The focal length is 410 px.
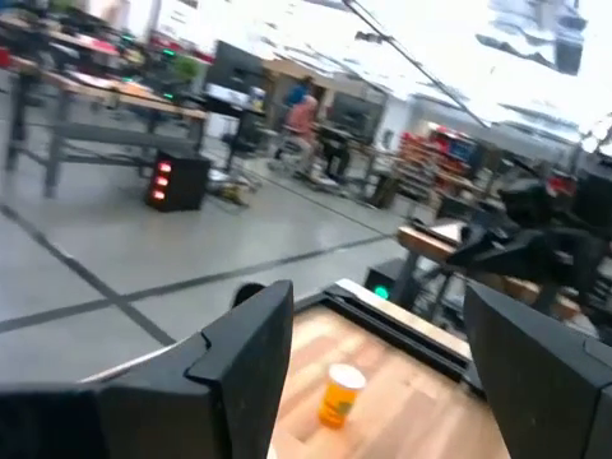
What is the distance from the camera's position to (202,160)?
12.396ft

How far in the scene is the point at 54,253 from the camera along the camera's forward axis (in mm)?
2521

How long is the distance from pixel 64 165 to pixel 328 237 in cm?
261.7

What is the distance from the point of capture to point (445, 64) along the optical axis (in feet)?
15.88

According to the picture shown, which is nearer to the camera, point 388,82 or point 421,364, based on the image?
point 421,364

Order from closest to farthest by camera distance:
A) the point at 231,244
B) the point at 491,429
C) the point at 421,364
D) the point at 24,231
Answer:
the point at 491,429 → the point at 421,364 → the point at 24,231 → the point at 231,244

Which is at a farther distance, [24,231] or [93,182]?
[93,182]

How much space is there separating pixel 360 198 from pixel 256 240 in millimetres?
2147

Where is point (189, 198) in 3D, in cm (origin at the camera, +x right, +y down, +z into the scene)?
(-103.3, -27.9, 381.6)

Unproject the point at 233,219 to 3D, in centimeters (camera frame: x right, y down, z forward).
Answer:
(-68.2, -9.2, 407.0)

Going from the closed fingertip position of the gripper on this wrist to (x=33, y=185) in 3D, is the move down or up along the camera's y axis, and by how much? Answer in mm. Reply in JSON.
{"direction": "up", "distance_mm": 361}

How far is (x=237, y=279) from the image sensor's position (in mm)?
2895

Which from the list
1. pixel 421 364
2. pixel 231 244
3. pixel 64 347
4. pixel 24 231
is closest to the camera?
pixel 421 364

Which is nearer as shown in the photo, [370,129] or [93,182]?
[93,182]

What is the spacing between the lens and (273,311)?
0.09 metres

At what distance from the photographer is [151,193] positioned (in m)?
3.68

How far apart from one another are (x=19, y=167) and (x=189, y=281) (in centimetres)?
210.6

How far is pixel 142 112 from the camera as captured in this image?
4127 millimetres

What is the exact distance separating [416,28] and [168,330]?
4.46 metres

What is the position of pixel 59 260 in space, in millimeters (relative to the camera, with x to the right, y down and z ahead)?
(-1385, 177, 2462)

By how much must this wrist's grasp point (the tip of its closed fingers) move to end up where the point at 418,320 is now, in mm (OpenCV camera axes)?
(236, 187, 808)

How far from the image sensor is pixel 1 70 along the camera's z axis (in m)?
5.17

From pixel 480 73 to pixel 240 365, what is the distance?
5.39 metres

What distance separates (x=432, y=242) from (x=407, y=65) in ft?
12.60

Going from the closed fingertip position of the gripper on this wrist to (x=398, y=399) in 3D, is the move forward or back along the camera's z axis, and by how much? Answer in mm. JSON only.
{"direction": "forward", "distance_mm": 507}

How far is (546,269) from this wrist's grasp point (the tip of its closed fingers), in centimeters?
39.9

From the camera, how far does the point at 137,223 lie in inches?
129.95
